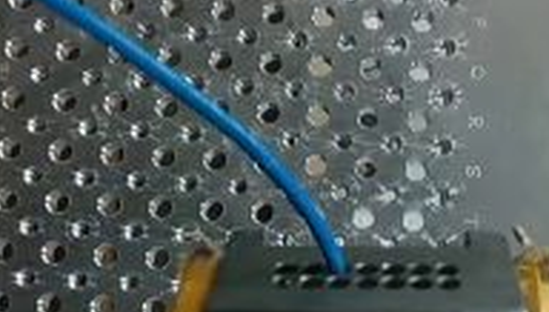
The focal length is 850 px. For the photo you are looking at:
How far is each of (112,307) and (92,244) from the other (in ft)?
0.085

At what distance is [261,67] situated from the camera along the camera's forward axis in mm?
351

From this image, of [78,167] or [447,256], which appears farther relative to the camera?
[78,167]

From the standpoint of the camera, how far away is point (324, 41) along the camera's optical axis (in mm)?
350

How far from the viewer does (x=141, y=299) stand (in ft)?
1.110

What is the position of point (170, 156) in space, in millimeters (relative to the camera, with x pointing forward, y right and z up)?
(351, -42, 0)

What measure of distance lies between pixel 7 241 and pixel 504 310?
0.275m

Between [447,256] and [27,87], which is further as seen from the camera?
[27,87]

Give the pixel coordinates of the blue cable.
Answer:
[115, 38]

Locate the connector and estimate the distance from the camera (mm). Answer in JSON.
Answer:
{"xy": [353, 296], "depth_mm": 111}

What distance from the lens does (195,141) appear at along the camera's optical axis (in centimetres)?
34.7

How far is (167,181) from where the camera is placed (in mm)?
345

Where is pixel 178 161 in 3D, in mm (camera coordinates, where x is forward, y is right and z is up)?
(346, -38, -3)

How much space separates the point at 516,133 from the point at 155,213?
0.148 meters

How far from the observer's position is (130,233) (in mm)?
346

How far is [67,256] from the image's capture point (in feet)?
1.128

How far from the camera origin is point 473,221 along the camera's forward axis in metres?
0.333

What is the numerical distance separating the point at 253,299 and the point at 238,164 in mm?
233
